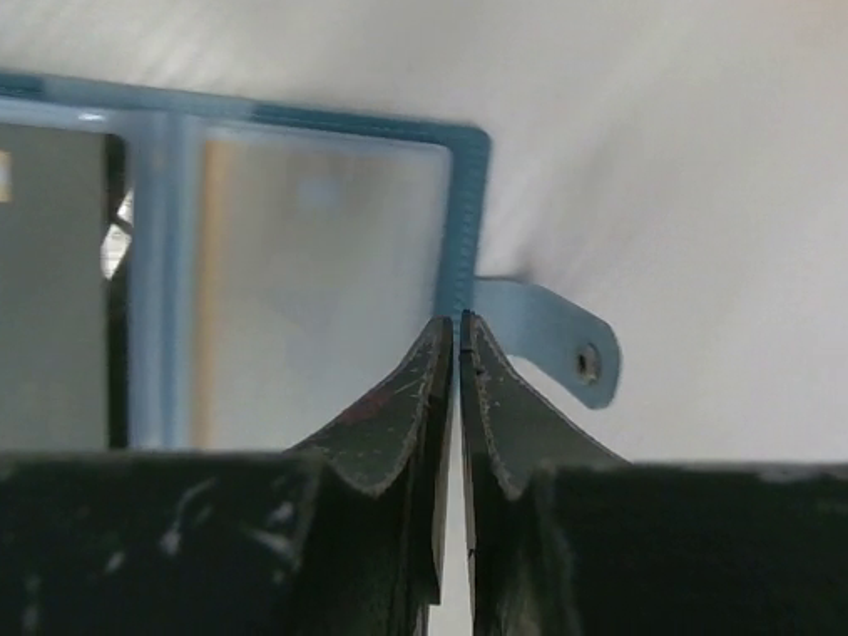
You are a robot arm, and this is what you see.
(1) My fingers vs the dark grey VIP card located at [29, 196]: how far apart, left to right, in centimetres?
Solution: For the dark grey VIP card located at [29, 196]: 9.2 cm left.
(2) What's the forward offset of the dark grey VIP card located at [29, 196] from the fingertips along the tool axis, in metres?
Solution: About 0.017 m, forward only.
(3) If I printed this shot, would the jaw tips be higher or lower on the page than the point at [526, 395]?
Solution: In the shot, the jaw tips appear higher than the point at [526, 395].
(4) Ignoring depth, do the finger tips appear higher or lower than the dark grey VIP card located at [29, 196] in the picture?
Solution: In the picture, the finger tips appear lower than the dark grey VIP card located at [29, 196].
